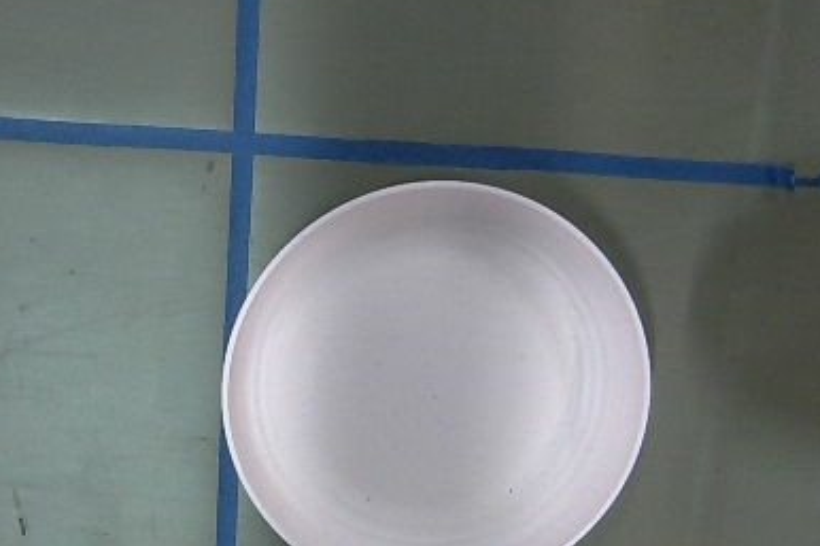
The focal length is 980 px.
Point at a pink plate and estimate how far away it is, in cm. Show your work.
Location: (438, 353)
Opposite edges: (224, 388), (648, 388)
Size in the image = 648 - 224 = 424 px
Physical size ≈ 19.8 cm
Depth = focal length * physical size / size in the image = 980 * 19.8 / 424 = 45.8 cm
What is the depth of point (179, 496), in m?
0.491
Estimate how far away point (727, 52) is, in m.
0.449
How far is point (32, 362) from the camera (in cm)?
47.4
